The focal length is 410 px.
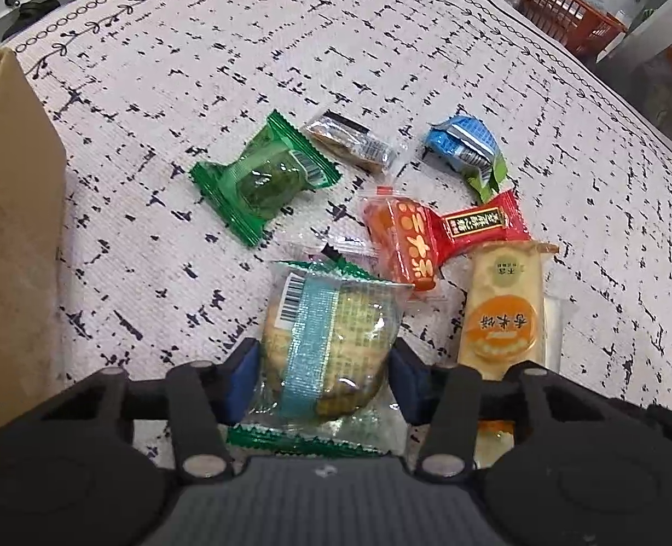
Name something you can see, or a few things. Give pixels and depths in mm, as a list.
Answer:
- cracker pack (328,338): 139 mm

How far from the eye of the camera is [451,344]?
0.200 meters

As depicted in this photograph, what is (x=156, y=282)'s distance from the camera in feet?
0.603

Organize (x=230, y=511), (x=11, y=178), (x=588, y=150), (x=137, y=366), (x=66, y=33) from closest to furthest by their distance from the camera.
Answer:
1. (x=230, y=511)
2. (x=11, y=178)
3. (x=137, y=366)
4. (x=66, y=33)
5. (x=588, y=150)

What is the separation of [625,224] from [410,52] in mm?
231

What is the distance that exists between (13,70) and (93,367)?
0.447 ft

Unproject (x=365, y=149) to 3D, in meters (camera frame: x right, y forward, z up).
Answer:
(0.017, 0.225, 0.071)

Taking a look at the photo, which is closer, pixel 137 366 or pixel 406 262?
pixel 137 366

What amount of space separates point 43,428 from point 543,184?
31.0 centimetres

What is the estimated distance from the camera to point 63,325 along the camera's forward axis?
6.47 inches

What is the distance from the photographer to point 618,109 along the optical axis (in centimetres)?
35.9

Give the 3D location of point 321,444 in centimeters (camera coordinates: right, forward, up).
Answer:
(-0.5, 14.3, -6.4)

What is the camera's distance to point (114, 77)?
0.228 m

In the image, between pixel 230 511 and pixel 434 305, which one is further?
pixel 434 305

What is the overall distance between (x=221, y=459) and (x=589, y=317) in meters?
0.240

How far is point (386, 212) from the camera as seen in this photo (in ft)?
0.678

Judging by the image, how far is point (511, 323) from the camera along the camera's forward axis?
0.525 ft

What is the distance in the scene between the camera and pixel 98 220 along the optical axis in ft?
0.624
